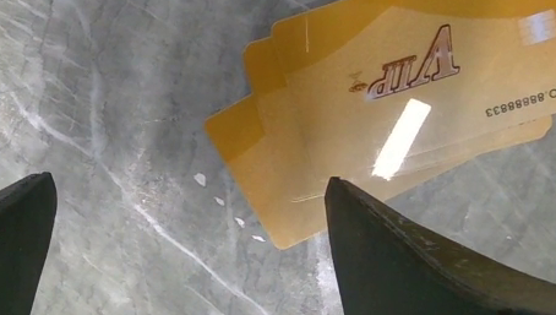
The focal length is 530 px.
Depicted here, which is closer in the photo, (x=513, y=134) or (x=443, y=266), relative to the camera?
(x=443, y=266)

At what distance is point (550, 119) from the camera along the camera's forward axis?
0.579ft

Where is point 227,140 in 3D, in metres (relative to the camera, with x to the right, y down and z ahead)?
(-0.017, -0.006, 0.173)

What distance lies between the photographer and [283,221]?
0.184 m

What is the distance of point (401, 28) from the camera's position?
162 millimetres

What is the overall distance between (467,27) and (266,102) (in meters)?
0.064

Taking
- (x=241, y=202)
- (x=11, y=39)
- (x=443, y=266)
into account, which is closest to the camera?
(x=443, y=266)

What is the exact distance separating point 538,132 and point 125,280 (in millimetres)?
147

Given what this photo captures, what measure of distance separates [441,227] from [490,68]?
0.056 meters

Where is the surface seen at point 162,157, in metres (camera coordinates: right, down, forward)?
(-0.039, 0.000, 0.175)

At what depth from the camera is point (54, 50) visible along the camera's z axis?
16.0 centimetres

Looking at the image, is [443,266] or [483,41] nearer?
[443,266]

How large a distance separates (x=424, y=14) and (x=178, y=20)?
0.074 metres

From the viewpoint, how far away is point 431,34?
16.3 cm

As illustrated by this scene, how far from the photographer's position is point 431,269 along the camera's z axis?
0.089 meters

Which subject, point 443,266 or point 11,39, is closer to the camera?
point 443,266

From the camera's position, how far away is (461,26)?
0.535 feet

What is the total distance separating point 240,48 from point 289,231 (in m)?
0.065

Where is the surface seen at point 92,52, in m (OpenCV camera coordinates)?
(-0.059, -0.034, 0.161)

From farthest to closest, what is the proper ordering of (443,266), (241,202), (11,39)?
1. (241,202)
2. (11,39)
3. (443,266)

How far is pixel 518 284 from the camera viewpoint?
83 mm

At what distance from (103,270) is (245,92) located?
83 mm

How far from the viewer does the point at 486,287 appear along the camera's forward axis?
0.266ft
